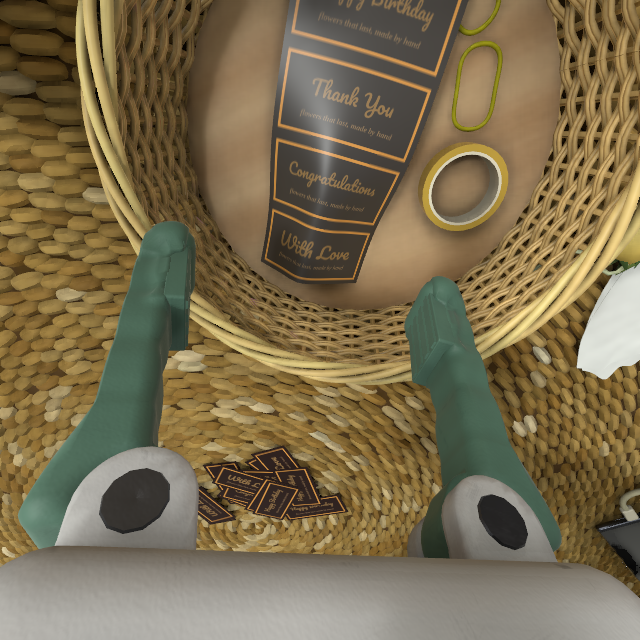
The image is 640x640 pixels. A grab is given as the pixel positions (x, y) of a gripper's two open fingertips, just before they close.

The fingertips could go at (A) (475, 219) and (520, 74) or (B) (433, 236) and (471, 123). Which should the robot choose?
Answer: B

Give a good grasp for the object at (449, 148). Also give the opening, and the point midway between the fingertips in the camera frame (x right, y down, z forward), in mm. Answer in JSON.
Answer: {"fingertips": [[419, 235], [506, 127]], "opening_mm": 65, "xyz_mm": [76, -73, 182]}

